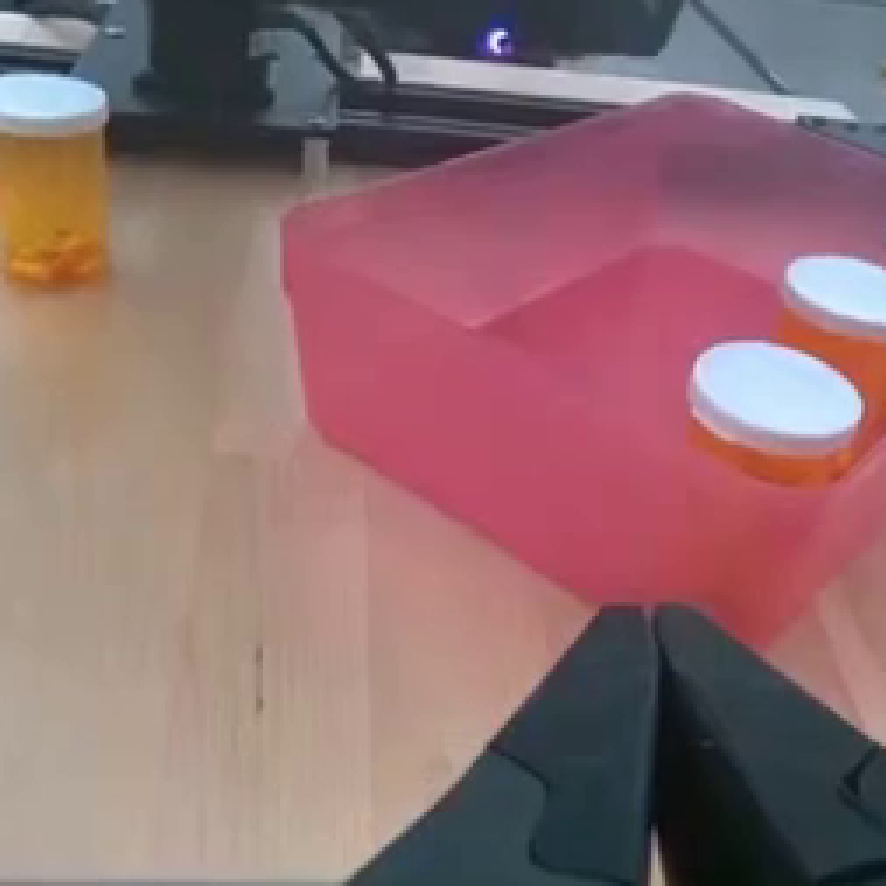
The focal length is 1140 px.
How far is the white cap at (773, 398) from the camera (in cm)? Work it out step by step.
True size ≈ 4.4 cm
Opposite edges: (696, 373), (855, 426)
Size in pixels = √((855 − 696)² + (426 − 373)²) = 168 px
Depth = focal length × true size / size in pixels = 1140 × 4.4 / 168 = 29.9 cm
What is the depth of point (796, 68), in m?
3.556
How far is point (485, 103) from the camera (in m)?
0.621
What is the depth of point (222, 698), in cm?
27.7
